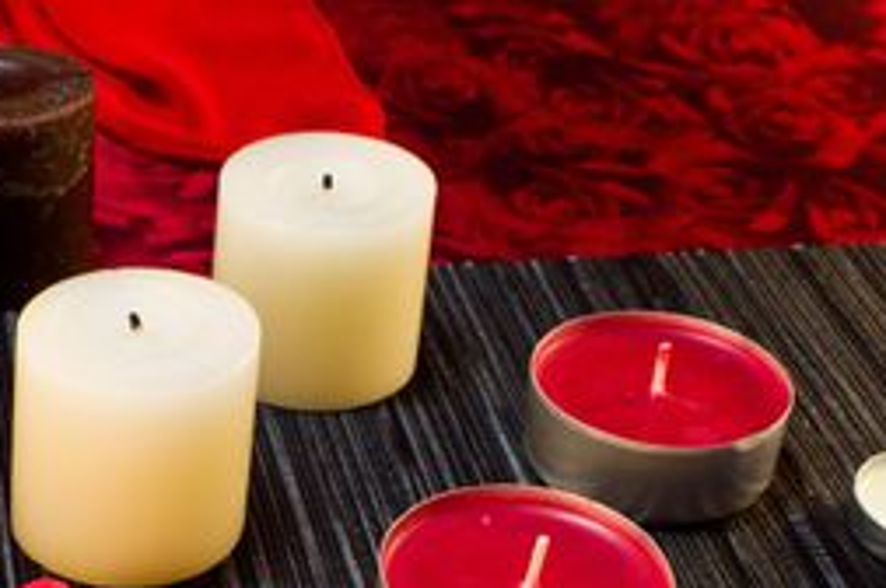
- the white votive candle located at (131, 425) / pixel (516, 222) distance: 243 mm
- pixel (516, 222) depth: 852 mm
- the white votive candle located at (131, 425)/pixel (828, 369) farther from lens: pixel (828, 369)
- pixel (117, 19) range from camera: 860 mm
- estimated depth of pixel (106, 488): 648 mm
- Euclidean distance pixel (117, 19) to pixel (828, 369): 225 mm
